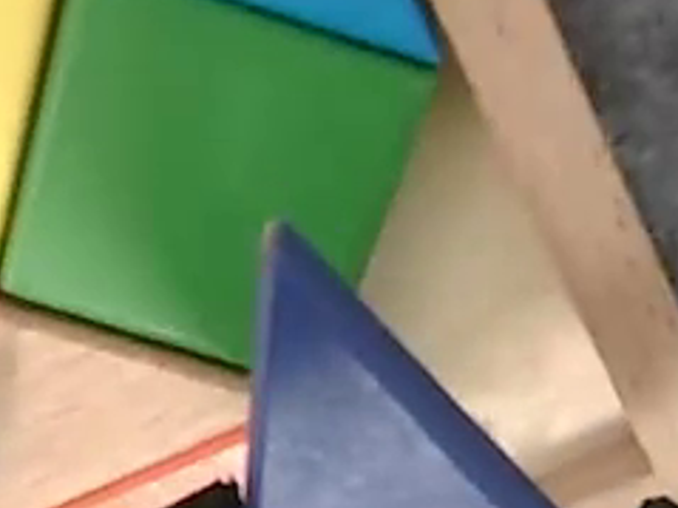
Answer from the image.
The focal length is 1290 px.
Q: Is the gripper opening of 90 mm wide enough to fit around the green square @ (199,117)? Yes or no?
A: yes
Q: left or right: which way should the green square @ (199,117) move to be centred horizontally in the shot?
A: right
